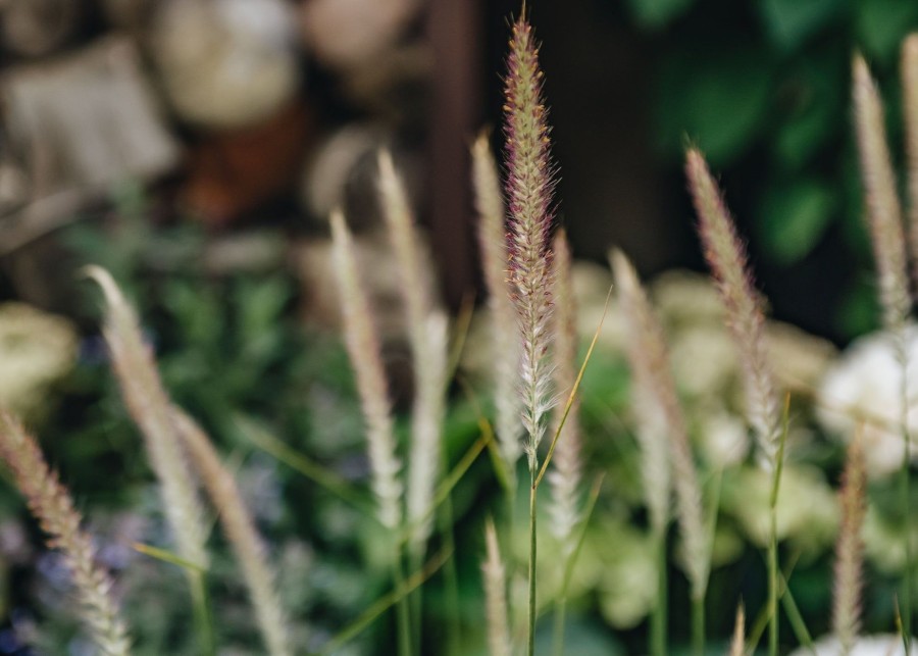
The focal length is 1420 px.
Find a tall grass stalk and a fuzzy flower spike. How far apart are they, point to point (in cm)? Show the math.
Tall grass stalk: at (888, 267), depth ≈ 40.5 cm
Fuzzy flower spike: at (528, 224), depth ≈ 32.6 cm
Offset across the image ≈ 10.7 cm
Depth offset = 40.5 - 32.6 = 7.9 cm
Total distance = √(offset across the image² + depth offset²) = √(10.7² + 7.9²) = 13.3 cm
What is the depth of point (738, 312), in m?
0.36
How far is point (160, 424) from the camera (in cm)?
38.1
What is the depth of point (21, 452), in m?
0.35
